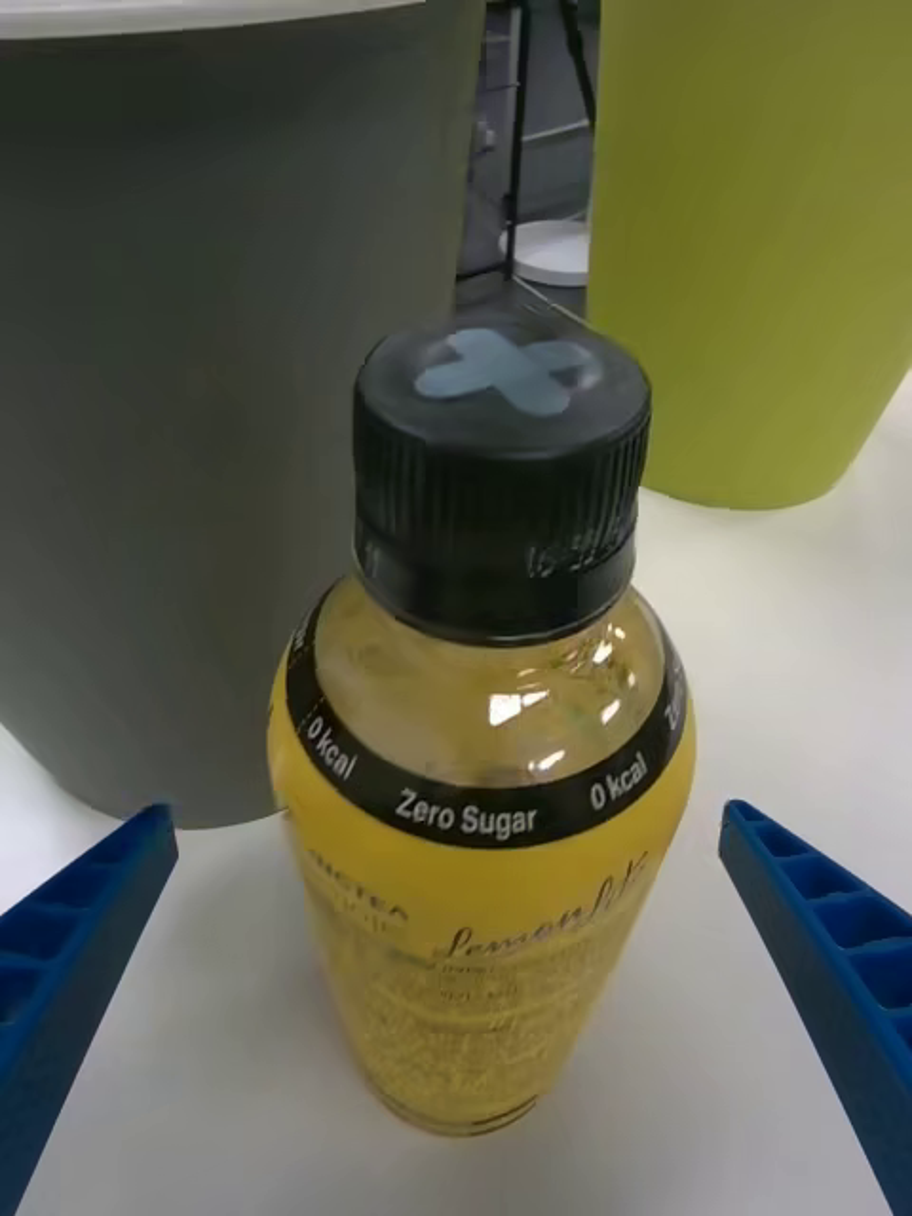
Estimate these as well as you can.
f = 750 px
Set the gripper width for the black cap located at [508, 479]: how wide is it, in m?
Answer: 0.028 m.
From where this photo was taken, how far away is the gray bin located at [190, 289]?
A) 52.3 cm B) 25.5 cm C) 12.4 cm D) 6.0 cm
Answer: C)
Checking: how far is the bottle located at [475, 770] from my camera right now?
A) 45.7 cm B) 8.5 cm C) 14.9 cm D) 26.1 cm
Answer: B)
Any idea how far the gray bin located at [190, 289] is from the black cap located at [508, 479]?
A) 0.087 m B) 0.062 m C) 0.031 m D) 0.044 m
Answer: A)
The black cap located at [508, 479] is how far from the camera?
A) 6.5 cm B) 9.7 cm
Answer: A)
